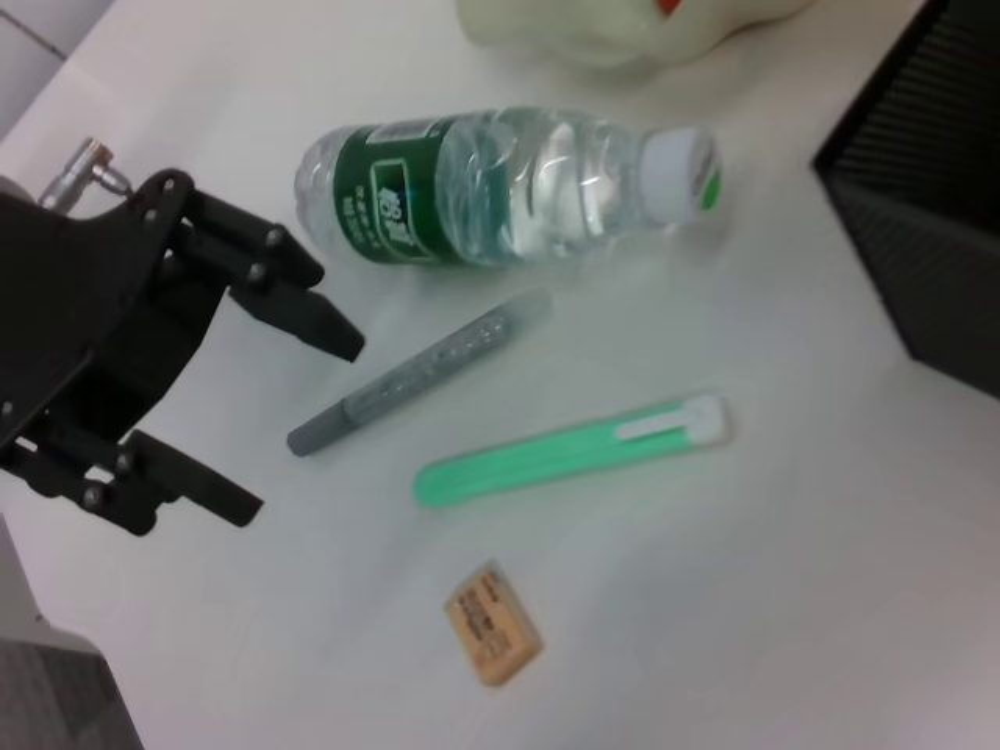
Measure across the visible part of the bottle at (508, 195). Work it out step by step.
Physical size ~ 5.7 cm
Edge pixels: (499, 111), (517, 265)
Apparent size = sqrt((517 - 499)**2 + (265 - 111)**2) = 155 px
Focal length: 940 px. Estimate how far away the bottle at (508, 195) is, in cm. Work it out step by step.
Depth = focal length * physical size / apparent size = 940 * 5.7 / 155 = 34.6 cm
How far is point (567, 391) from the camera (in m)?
0.353
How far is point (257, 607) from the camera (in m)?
0.393
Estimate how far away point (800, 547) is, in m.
0.287
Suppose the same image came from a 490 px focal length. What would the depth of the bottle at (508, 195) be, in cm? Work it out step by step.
Depth = focal length * physical size / apparent size = 490 * 5.7 / 155 = 18.0 cm
